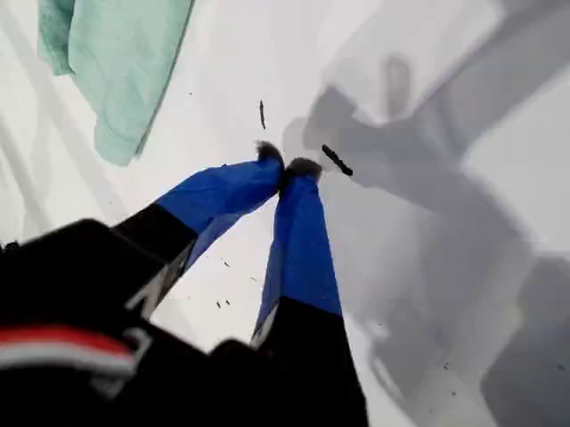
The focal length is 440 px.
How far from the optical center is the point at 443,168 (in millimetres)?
110

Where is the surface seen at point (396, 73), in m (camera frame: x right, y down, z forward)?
(0.029, -0.035, 0.109)

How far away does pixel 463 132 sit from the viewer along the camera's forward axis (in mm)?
103

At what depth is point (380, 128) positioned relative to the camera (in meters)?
0.118

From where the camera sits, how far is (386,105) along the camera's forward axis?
0.114 m

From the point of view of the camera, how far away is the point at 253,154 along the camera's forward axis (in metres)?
0.154

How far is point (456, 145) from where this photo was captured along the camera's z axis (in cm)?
10.6

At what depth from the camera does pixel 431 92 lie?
0.346 feet

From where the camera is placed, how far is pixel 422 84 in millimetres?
106

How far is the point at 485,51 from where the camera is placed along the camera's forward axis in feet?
0.310
